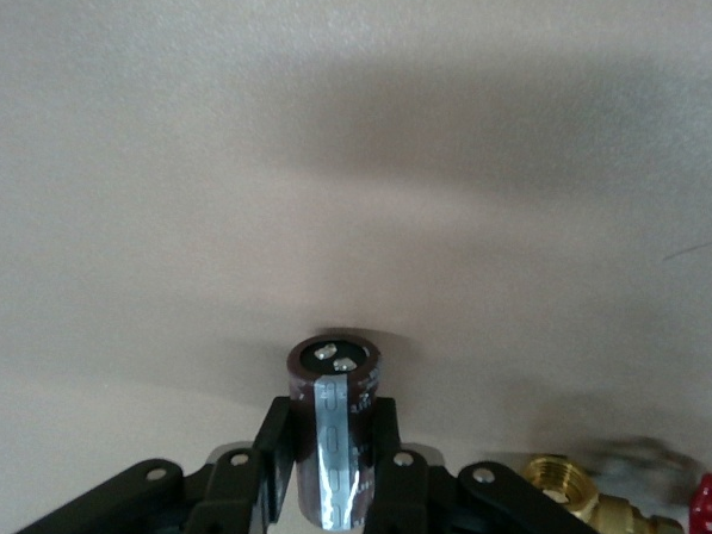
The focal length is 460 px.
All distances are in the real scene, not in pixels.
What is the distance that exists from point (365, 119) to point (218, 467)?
0.104 meters

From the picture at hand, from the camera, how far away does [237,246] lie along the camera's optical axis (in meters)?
0.159

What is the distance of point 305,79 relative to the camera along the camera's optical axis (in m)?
0.137

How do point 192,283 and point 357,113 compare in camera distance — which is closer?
point 357,113

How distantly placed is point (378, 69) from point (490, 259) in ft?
0.224

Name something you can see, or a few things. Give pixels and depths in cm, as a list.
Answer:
- dark electrolytic capacitor (333, 433): 14.2 cm

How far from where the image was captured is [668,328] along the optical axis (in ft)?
0.494

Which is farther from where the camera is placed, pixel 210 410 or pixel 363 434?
pixel 210 410

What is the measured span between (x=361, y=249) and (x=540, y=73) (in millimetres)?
74

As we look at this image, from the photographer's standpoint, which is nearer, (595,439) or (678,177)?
(678,177)

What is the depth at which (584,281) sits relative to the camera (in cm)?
14.9

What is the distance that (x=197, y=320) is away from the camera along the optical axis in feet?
0.565

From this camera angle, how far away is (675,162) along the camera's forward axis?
132 millimetres

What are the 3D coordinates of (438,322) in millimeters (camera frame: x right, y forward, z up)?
(29, 160, -19)

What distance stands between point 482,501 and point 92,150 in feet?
0.510

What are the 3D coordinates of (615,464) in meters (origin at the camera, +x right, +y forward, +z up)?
(0.098, 0.171, -0.074)

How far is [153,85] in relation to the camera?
0.143m

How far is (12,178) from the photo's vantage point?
0.525 feet
